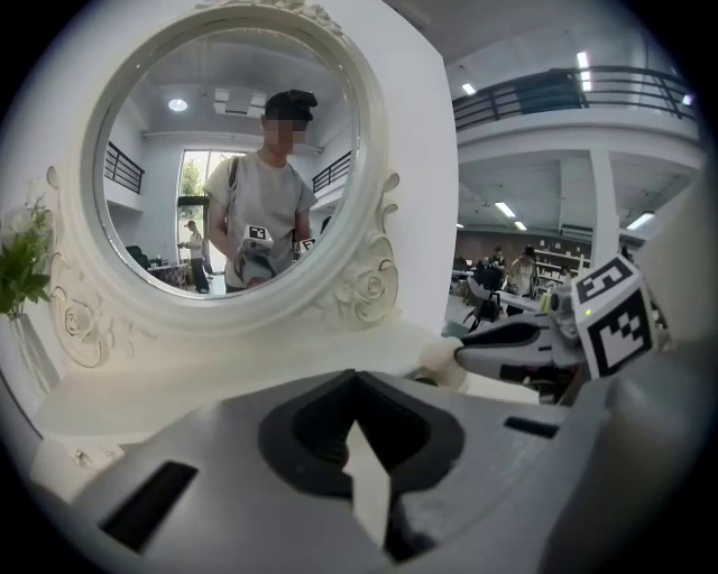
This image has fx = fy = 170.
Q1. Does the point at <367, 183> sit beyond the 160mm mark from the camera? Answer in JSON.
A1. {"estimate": true}

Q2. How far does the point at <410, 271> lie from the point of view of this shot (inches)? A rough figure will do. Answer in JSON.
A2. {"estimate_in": 16}

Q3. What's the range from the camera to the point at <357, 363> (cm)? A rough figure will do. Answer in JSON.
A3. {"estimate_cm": 25}

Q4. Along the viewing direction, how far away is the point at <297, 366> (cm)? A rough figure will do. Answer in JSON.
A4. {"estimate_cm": 23}

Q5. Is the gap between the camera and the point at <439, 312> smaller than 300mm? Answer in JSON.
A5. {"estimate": false}

